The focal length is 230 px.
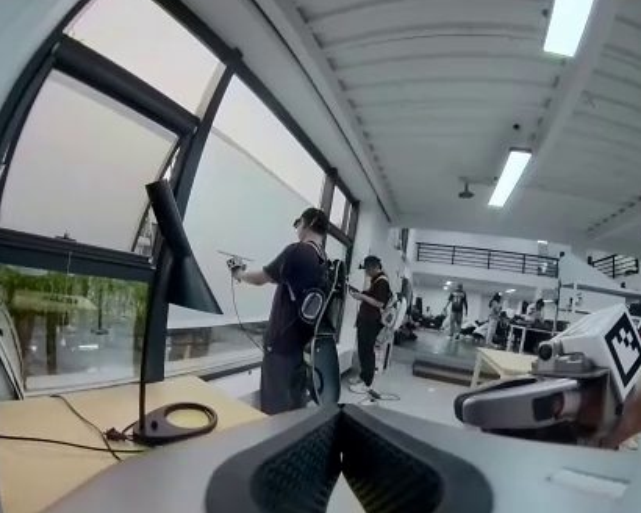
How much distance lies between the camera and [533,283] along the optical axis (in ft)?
11.463

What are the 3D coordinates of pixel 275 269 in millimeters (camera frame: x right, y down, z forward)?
(-251, 72, 1320)

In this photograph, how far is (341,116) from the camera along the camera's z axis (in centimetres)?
211.2

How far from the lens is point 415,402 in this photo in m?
2.254

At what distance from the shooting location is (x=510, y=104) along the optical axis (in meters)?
1.564

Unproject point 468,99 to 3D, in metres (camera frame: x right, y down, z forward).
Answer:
(1.277, -1.450, 1.719)

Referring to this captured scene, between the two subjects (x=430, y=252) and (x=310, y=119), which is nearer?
(x=310, y=119)

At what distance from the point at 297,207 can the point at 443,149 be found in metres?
1.835

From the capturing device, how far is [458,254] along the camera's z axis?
4185mm

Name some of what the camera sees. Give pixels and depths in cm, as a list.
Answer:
- lamp (172, 263): 44.0 cm

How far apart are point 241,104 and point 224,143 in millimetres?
380

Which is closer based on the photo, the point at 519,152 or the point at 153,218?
the point at 153,218

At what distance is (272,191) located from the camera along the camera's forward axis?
2003mm

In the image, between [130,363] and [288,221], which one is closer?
[130,363]

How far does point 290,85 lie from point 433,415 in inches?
131.85

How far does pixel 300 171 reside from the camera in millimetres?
2415

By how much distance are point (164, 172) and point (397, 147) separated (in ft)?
8.139

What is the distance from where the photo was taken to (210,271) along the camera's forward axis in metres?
1.494
